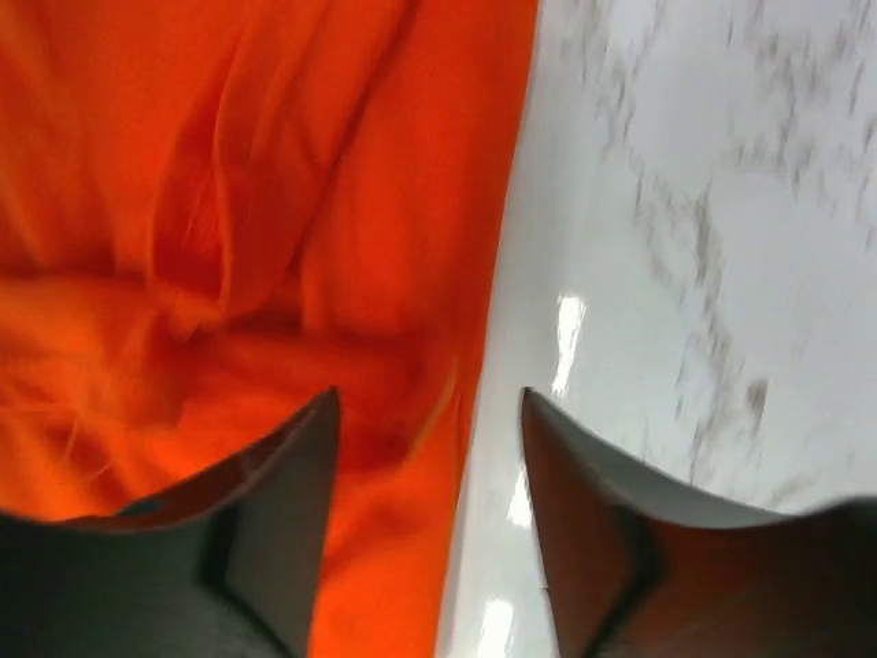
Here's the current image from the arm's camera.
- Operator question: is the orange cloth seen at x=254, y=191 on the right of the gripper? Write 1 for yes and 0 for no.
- 0
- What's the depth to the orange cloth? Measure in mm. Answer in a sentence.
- In this image, the depth of the orange cloth is roughly 151 mm.
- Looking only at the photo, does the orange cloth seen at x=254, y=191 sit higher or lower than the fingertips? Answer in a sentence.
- The orange cloth seen at x=254, y=191 is higher in the photo.
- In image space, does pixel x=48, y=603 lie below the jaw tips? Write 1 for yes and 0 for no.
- 1.
